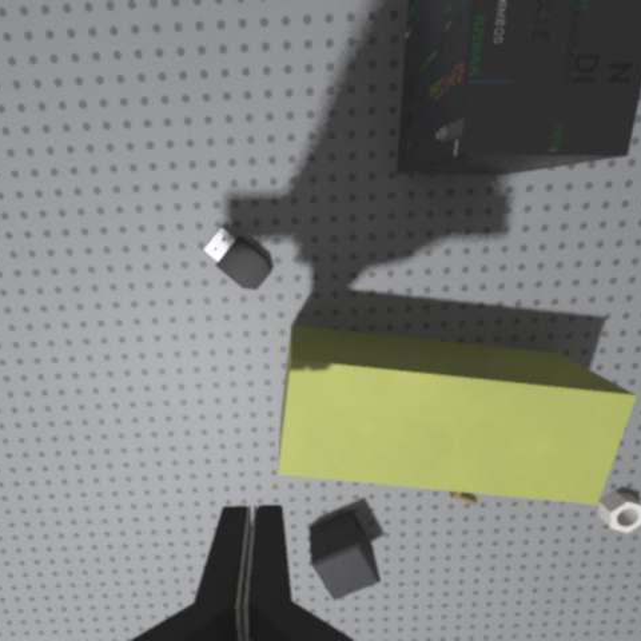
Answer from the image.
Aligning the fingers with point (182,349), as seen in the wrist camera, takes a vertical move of 0.01m up.
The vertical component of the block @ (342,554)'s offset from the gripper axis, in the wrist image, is 0.10m down.
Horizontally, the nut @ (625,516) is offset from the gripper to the right.
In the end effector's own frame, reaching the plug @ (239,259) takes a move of 0.01m left, 0.06m up and 0.11m forward.
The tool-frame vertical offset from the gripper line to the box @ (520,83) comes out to 0.12m up.
